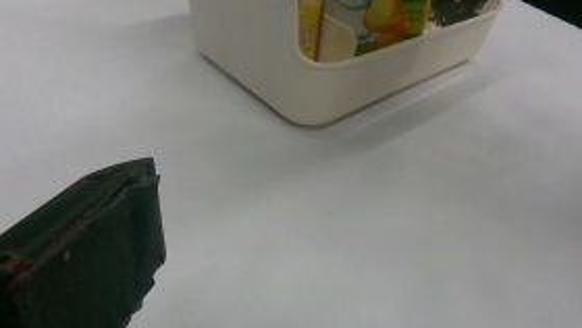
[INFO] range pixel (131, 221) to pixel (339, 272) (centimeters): 14
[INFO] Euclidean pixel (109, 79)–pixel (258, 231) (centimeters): 15
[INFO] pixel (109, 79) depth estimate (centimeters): 30
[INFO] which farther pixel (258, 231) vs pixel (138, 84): pixel (138, 84)
